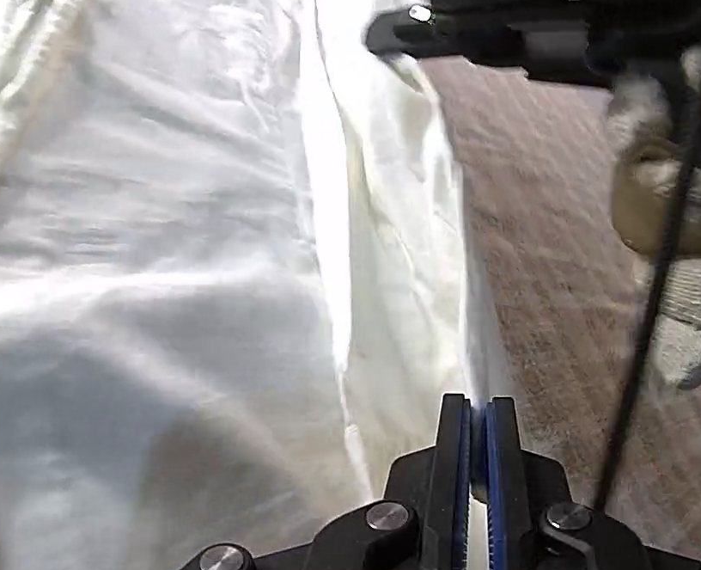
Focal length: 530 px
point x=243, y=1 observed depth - 0.311 meters
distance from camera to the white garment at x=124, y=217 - 0.187 meters
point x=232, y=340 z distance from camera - 0.176 meters
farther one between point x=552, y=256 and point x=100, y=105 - point x=552, y=256
